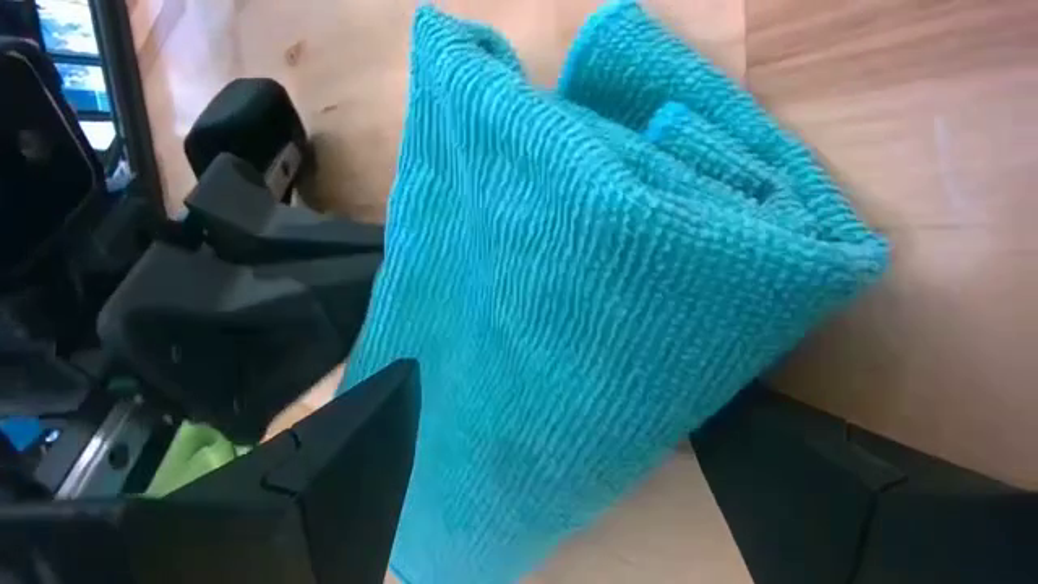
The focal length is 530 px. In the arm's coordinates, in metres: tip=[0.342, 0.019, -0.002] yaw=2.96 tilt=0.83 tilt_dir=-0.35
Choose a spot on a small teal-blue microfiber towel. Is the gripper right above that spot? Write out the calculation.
Small teal-blue microfiber towel: pixel (628, 240)
Where the gripper would land: (568, 380)
Error right in the image ≈ 0.023 m
Error up in the image ≈ 0.033 m
Image right, in the arm's axes = (cos(yaw), sin(yaw)) = (cos(2.96), sin(2.96)) = (-0.984, 0.181)
Image up, in the arm's axes = (-sin(yaw), cos(yaw)) = (-0.181, -0.984)
Move = error right * image right + error up * image up = 0.023 * (-0.984, 0.181) + 0.033 * (-0.181, -0.984) = (-0.029, -0.028) m
Target = tip + move = (0.342, 0.019) + (-0.029, -0.028) = (0.313, -0.009) m
Length of the move = sqrt((-0.029)^2 + (-0.028)^2) = 0.040 m
Lined up (within 0.02 m)? 0.040 >= 0.02, so no
